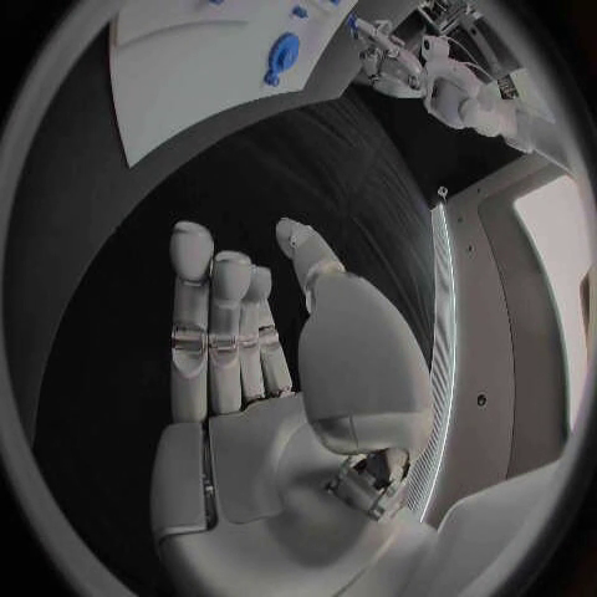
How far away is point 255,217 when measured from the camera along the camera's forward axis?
2.251ft

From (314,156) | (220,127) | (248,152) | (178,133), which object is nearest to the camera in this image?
(178,133)

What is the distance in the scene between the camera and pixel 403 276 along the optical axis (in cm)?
118.9

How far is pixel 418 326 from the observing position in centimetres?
118.6

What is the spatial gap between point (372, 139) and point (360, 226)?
4.315ft

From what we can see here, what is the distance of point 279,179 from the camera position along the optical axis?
786 mm

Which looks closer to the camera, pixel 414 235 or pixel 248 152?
pixel 248 152

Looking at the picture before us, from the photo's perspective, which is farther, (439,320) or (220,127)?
(439,320)

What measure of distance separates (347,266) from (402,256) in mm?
729

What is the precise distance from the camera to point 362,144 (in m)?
1.337

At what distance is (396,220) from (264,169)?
1.229 metres

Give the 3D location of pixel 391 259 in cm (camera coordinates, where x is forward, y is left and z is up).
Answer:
(114.0, -74.3, 23.6)

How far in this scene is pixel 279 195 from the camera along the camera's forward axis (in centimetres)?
76.8

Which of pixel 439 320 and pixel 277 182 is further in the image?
pixel 439 320

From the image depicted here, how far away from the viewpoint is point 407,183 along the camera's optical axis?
1.761m

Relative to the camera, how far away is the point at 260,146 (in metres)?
0.766

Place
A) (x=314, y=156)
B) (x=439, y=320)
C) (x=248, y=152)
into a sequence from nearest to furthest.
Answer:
1. (x=248, y=152)
2. (x=314, y=156)
3. (x=439, y=320)

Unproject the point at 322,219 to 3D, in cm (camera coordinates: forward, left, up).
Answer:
(87.7, -16.1, 34.6)

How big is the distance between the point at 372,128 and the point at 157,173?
2528 mm

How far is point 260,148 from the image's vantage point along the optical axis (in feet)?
2.504

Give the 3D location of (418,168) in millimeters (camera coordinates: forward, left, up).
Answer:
(2052, -2115, 1755)

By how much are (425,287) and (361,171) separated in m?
1.114

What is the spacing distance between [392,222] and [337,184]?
63.9cm
